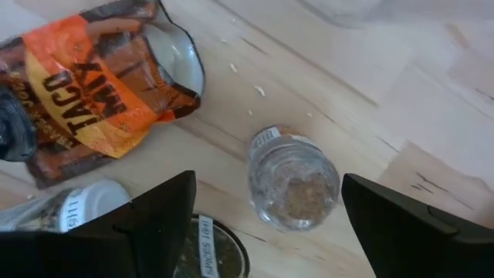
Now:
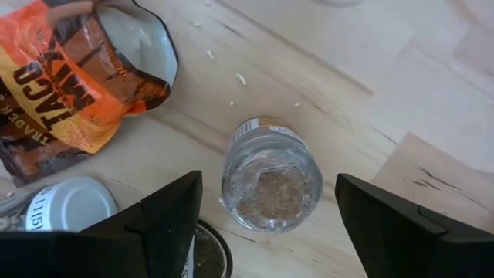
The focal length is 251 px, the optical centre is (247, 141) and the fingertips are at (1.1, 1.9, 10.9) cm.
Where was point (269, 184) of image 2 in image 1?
[297, 188]
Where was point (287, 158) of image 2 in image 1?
[312, 165]
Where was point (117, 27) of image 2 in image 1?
[156, 43]
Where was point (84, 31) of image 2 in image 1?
[128, 46]
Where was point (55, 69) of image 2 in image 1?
[89, 79]
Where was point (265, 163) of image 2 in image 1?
[293, 169]
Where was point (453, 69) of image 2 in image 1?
[448, 86]
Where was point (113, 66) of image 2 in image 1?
[154, 79]
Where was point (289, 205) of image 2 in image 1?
[313, 206]
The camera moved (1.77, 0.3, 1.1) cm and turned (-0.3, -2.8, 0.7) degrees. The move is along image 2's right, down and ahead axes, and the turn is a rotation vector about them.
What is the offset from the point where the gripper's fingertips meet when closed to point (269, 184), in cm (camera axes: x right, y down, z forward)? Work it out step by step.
In image 1: (297, 188)
Lens distortion: small
Corrected for the turn = (297, 188) rotated by (0.3, 2.8, -0.7) degrees = (310, 186)
Shift in x = 310 - 269 = 41 px
Pixels from centre = 310 - 247 = 63 px
Depth = (focal length * move right - pixels from centre * move ahead) / shift = (251 * 1.77 - 63 * 1.1) / 41 = (444.27 - 69.3) / 41 = 374.97 / 41 = 9.1 cm
Right of the camera = (x - centre x) * depth / focal length = (269 - 247) * 9.1 / 251 = 0.8 cm
Down from the camera = (y - centre y) * depth / focal length = (184 - 141) * 9.1 / 251 = 1.6 cm
Offset = (right, down, depth) - fingertips = (0.8, 1.6, 9.1) - (1.1, 1.9, 10.9) = (-0.3, -0.3, -1.8) cm
Between the fingers? yes
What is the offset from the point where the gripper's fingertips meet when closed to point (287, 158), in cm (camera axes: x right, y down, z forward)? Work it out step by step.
In image 1: (312, 165)
Lens distortion: small
Corrected for the turn = (312, 165) rotated by (0.3, 2.8, -0.7) degrees = (326, 163)
Shift in x = 326 - 287 = 39 px
Pixels from centre = 326 - 247 = 79 px
Depth = (focal length * move right - pixels from centre * move ahead) / shift = (251 * 1.77 - 79 * 1.1) / 39 = (444.27 - 86.9) / 39 = 357.37 / 39 = 9.2 cm
Right of the camera = (x - centre x) * depth / focal length = (287 - 247) * 9.2 / 251 = 1.5 cm
Down from the camera = (y - centre y) * depth / focal length = (158 - 141) * 9.2 / 251 = 0.6 cm
Offset = (right, down, depth) - fingertips = (1.5, 0.6, 9.2) - (1.1, 1.9, 10.9) = (0.4, -1.3, -1.7) cm
Between the fingers? maybe
